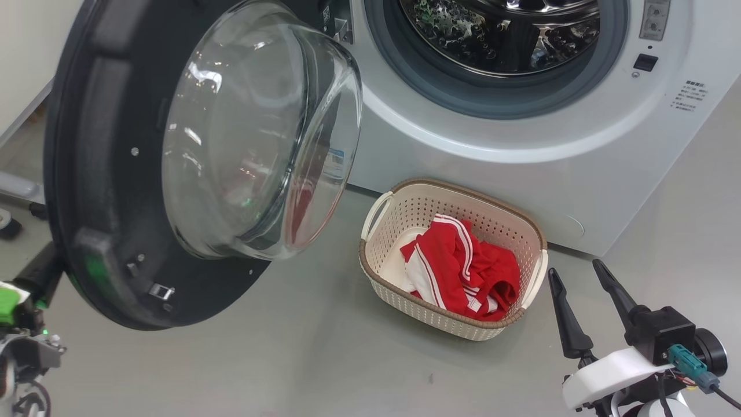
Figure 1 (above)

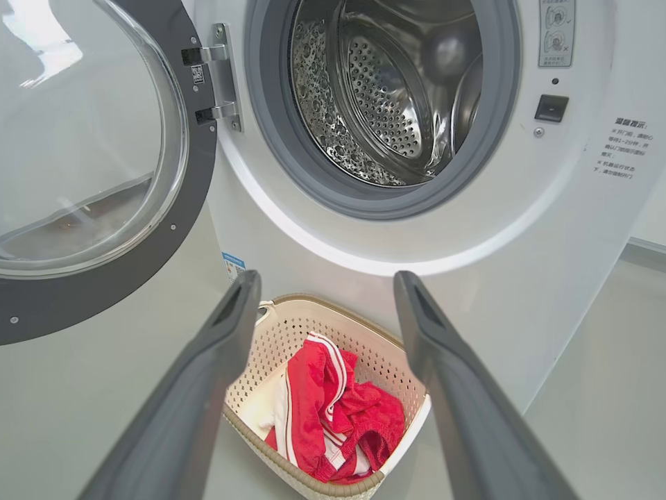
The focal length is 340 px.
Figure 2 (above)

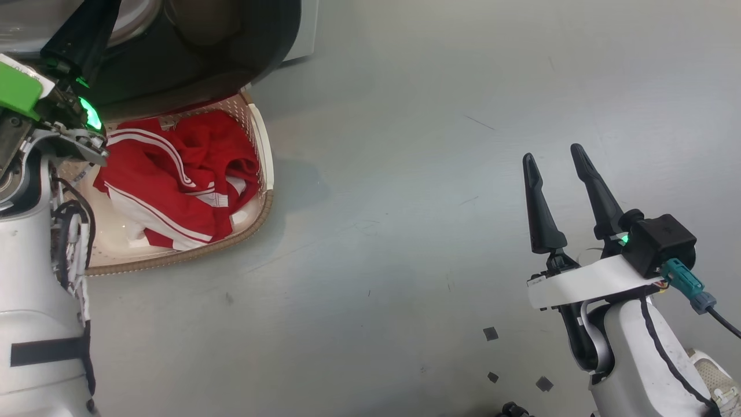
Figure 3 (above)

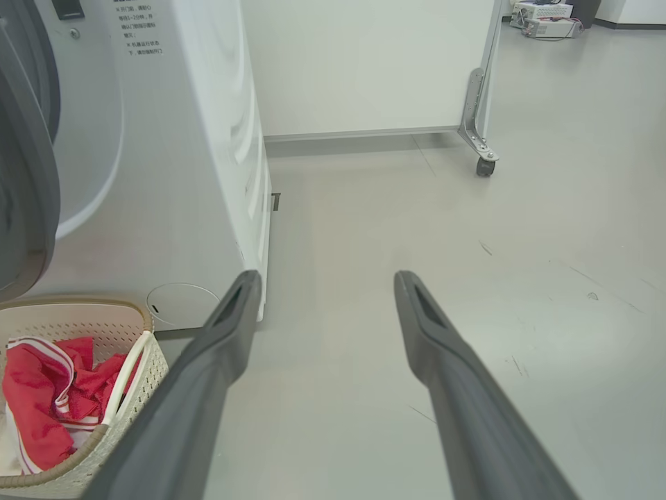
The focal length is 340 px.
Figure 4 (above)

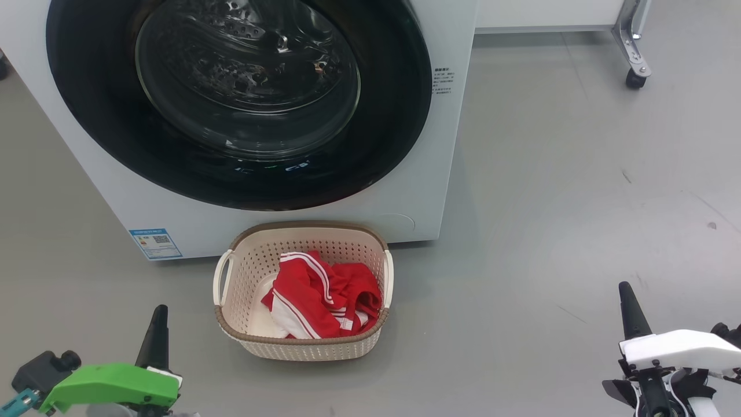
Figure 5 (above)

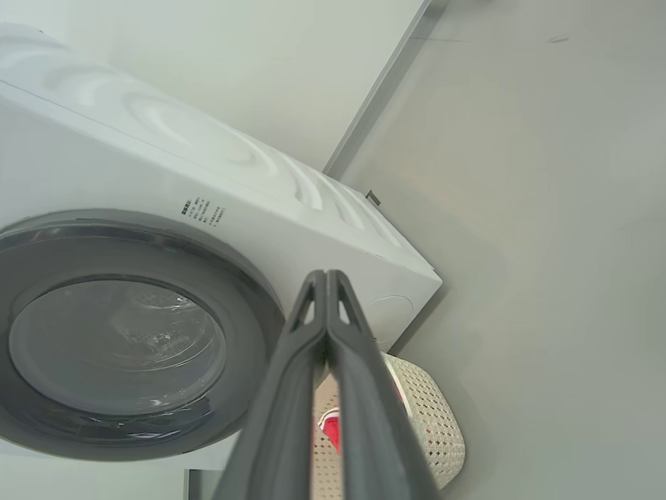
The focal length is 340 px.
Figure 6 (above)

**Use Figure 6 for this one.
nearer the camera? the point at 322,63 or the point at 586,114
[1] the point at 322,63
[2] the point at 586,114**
[2] the point at 586,114

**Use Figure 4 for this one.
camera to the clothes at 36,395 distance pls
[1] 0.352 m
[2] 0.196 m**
[1] 0.352 m

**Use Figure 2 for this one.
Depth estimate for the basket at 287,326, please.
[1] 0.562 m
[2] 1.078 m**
[1] 0.562 m

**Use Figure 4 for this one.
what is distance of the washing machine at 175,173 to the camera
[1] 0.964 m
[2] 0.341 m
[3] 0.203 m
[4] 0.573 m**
[2] 0.341 m

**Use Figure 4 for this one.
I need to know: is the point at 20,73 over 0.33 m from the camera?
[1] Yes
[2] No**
[2] No

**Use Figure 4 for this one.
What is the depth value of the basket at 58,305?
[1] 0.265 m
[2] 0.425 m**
[2] 0.425 m

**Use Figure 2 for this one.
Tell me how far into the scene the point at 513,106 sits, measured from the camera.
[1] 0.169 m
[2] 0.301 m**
[2] 0.301 m

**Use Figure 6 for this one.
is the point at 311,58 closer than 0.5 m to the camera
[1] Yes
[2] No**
[2] No

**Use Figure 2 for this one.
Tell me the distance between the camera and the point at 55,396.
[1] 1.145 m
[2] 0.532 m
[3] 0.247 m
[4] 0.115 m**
[2] 0.532 m

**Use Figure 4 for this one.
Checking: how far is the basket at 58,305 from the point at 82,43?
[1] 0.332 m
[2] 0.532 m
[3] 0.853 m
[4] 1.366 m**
[1] 0.332 m

